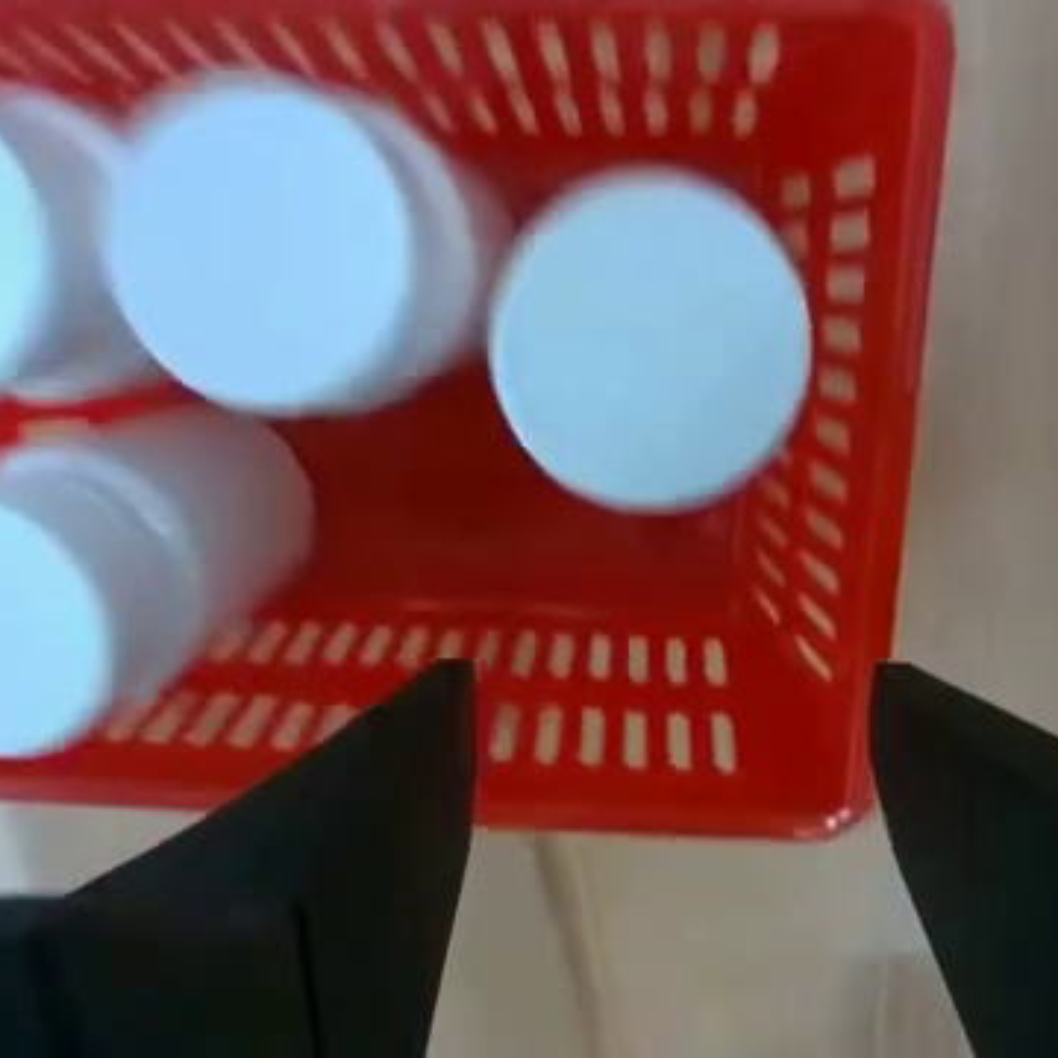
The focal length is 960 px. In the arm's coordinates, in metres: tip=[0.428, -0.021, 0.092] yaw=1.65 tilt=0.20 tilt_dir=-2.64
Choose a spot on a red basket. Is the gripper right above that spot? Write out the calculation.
Red basket: pixel (677, 636)
Where the gripper would land: (677, 565)
Gap right in the image ~ 0.000 m
Gap up in the image ~ -0.014 m
Image right, in the arm's axes = (cos(yaw), sin(yaw)) = (cos(1.65), sin(1.65)) = (-0.079, 0.997)
Image up, in the arm's axes = (-sin(yaw), cos(yaw)) = (-0.997, -0.079)
Move = gap right * image right + gap up * image up = 0.000 * (-0.079, 0.997) + (-0.014) * (-0.997, -0.079) = (0.014, 0.001) m
Target = tip + move = (0.428, -0.021) + (0.014, 0.001) = (0.442, -0.020) m
Length of the move = sqrt(0.014**2 + 0.001**2) = 0.014 m
Lined up (within 0.02 m)? 0.014 < 0.02, so yes
